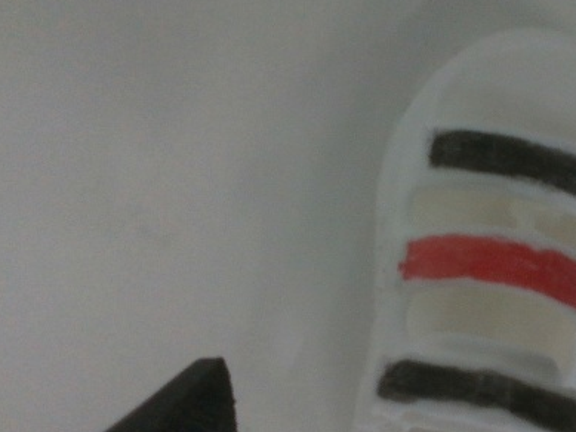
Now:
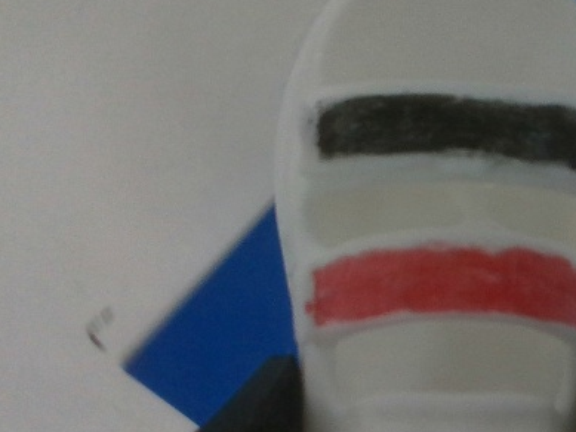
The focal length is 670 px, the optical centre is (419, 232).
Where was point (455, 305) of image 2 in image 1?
moved
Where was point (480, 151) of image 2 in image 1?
moved
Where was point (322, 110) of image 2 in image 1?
moved
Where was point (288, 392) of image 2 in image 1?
on the gripper
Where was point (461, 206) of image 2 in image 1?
moved
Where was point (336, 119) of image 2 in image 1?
moved
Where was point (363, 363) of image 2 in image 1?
moved
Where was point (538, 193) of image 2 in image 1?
moved
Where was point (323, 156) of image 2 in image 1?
moved
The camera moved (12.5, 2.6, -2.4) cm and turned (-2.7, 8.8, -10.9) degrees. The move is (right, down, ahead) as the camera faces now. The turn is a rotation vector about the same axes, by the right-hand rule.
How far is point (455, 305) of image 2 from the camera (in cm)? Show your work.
Match in image 1: it moved, so can't triangulate
Depth ≈ 8.0 cm
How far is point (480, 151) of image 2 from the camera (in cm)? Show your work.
Match in image 1: it moved, so can't triangulate
Depth ≈ 8.2 cm
